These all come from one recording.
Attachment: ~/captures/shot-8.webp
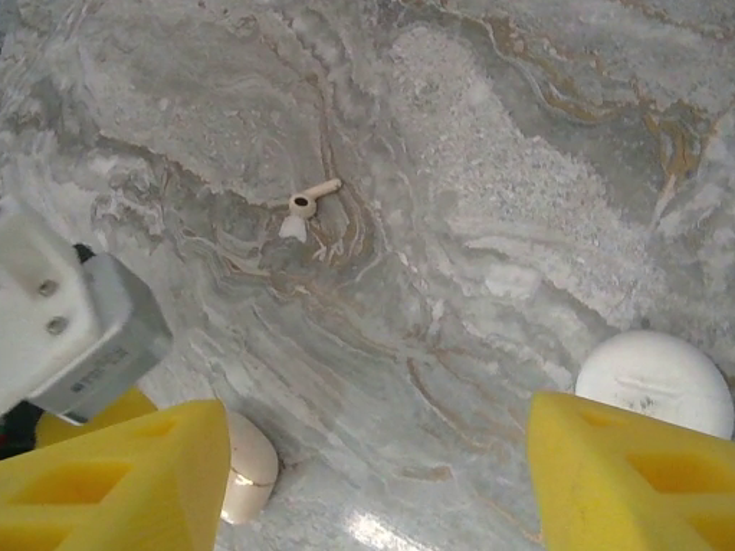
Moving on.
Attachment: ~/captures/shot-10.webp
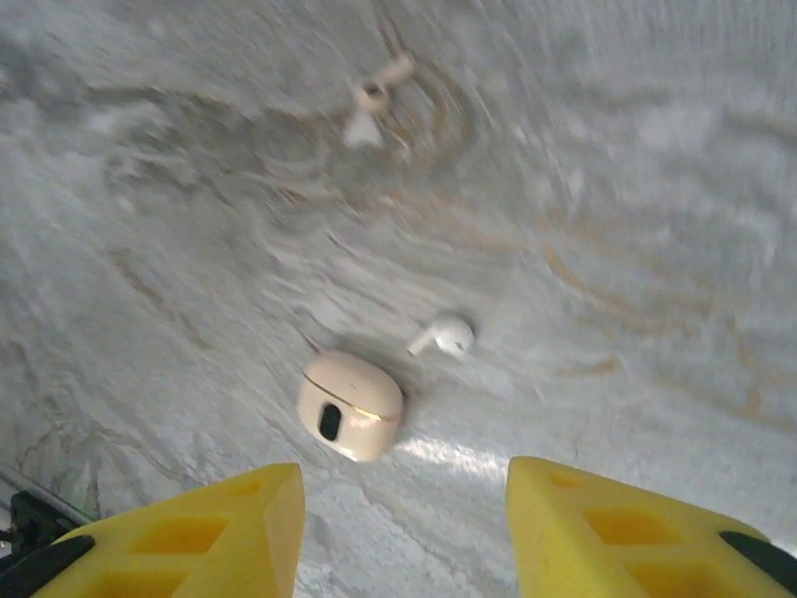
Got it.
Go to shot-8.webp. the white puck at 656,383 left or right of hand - right
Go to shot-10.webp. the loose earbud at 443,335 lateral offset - 19 mm to the right
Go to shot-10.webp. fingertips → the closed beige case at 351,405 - 128 mm
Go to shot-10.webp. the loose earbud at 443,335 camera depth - 214 mm
